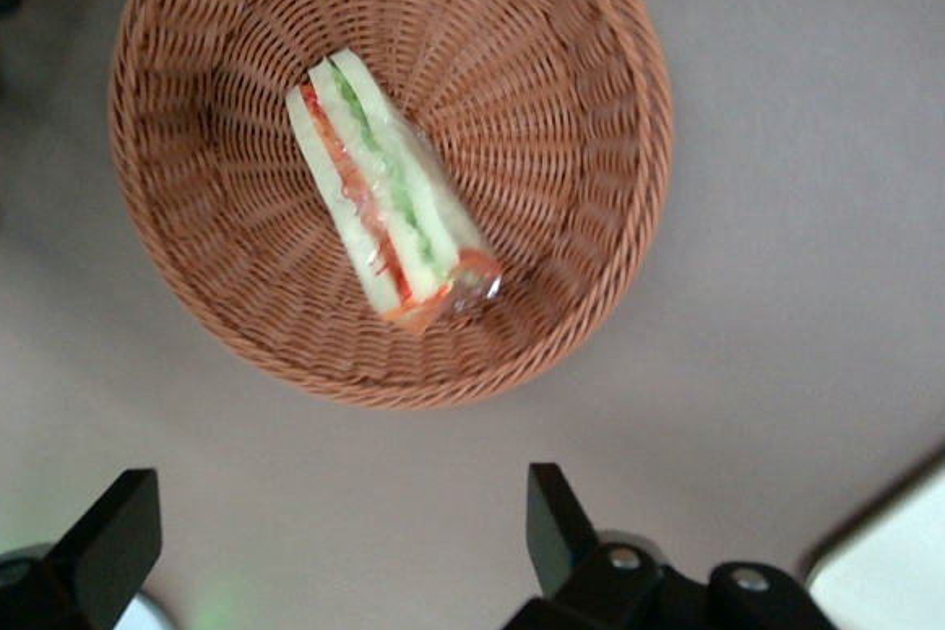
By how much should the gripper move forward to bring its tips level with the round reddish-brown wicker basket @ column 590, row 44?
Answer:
Estimated 6.7 in.
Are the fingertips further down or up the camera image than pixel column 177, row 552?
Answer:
In the camera image, the fingertips appear further up.
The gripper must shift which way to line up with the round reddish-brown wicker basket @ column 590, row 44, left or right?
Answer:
My answer: right.
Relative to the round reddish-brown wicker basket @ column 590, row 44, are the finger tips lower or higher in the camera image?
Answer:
The finger tips are lower in the camera image.
